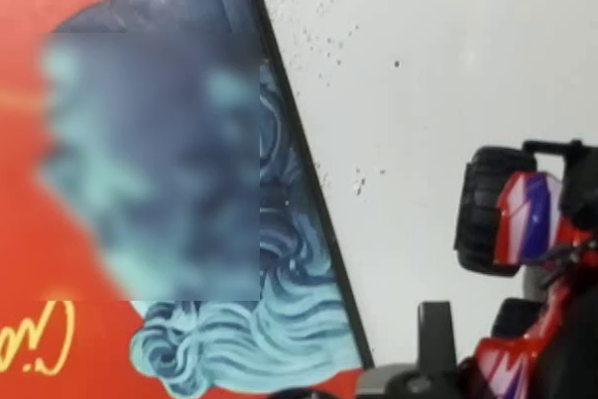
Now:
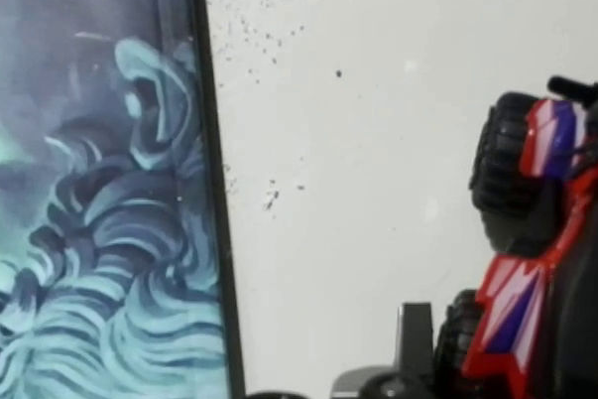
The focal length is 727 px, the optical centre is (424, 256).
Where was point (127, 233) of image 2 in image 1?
[251, 239]
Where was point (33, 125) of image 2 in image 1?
[158, 162]
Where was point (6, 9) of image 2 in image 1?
[110, 64]
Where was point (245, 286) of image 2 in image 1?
[352, 263]
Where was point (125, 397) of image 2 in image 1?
[279, 368]
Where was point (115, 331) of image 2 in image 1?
[260, 318]
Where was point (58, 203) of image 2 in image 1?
[192, 224]
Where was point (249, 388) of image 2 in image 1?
[371, 344]
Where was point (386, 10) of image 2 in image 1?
out of view
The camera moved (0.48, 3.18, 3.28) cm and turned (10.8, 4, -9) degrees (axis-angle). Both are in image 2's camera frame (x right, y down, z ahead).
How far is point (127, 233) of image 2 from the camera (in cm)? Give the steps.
Same point in image 1: (251, 239)
Lens distortion: small
Without the rotation = (251, 239) rotated by (-10.8, -4, 9) degrees = (188, 346)
Parallax in y = 346 − 233 = 113 px
Pixels from centre = 346 − 256 = 90 px
Depth = (focal length × move down − pixels from centre × move ahead) ÷ parallax = (727 × 3.18 − 90 × 3.28) ÷ 113 = (2311.86 − 295.2) ÷ 113 = 2016.66 ÷ 113 = 17.8 cm
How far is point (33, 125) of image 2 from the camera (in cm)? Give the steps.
Same point in image 1: (158, 162)
Lens distortion: small
Without the rotation = (158, 162) rotated by (-10.8, -4, 9) degrees = (110, 253)
Parallax in y = 253 − 125 = 128 px
Pixels from centre = 253 − 256 = -3 px
Depth = (focal length × move down − pixels from centre × move ahead) ÷ parallax = (727 × 3.18 − (-3) × 3.28) ÷ 128 = (2311.86 − (-9.84)) ÷ 128 = 2321.7 ÷ 128 = 18.1 cm
